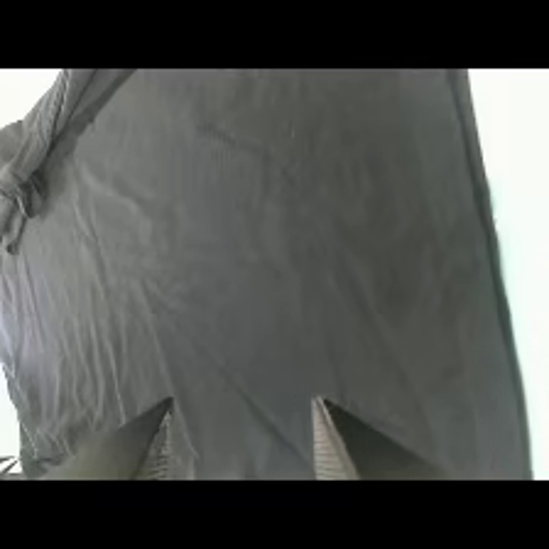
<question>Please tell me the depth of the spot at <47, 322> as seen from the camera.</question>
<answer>54.8 cm.</answer>
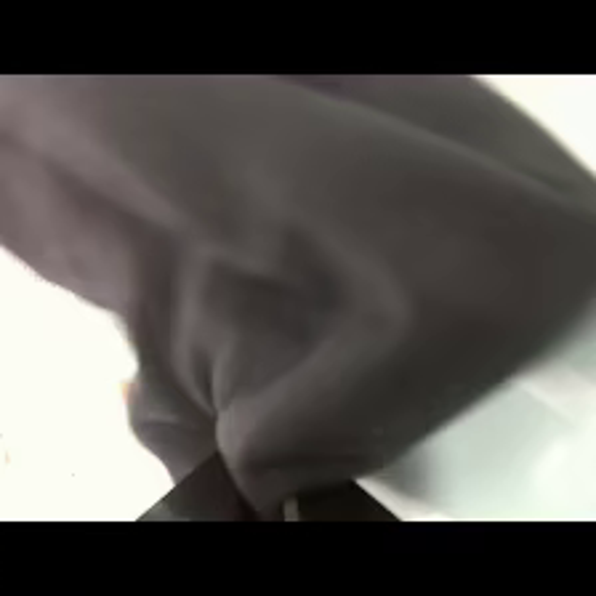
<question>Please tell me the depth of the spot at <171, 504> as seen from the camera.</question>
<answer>13.8 cm.</answer>
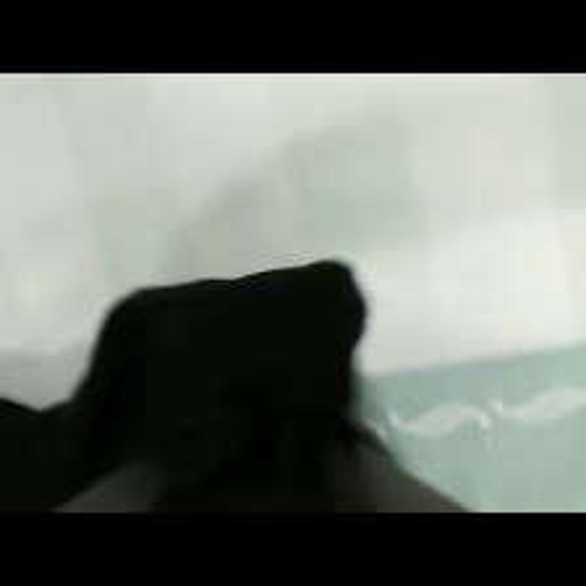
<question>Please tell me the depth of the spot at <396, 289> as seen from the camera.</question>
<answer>22.0 cm.</answer>
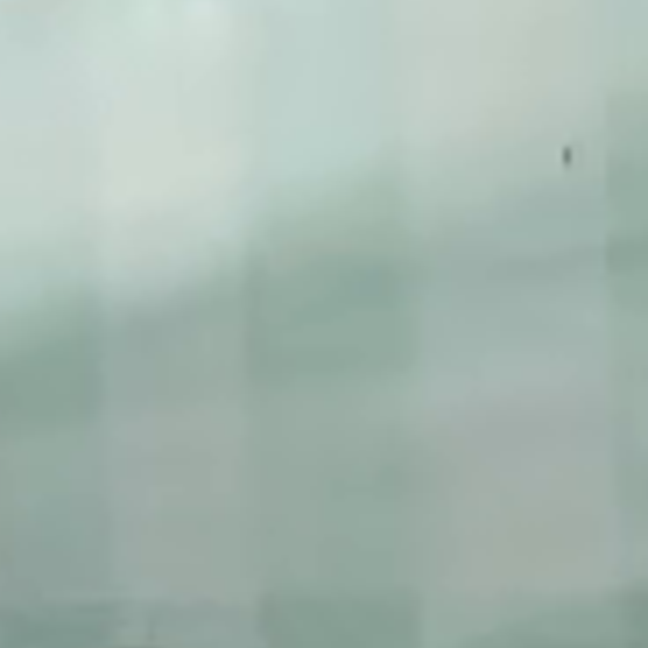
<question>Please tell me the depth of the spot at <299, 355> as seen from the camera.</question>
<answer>30.8 cm.</answer>
